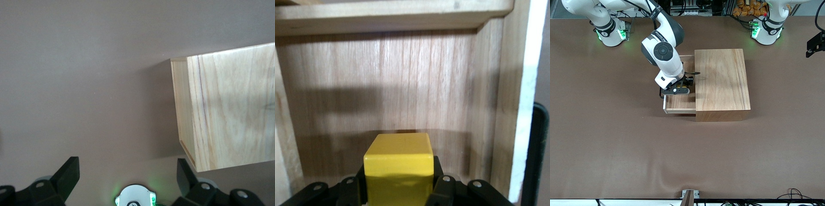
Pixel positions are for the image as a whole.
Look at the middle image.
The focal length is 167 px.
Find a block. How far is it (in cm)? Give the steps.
Pixel: (399, 168)
Edge pixels: (364, 169), (434, 169)
Size in the image = 434 - 364 = 70 px
Actual size ≈ 4.9 cm
Distance from the camera = focal length × actual size / size in the image = 167 × 4.9 / 70 = 11.7 cm
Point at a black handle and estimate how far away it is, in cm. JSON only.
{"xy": [537, 159], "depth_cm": 14.7}
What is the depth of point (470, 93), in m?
0.165
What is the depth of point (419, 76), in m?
0.169
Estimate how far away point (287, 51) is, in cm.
16.7
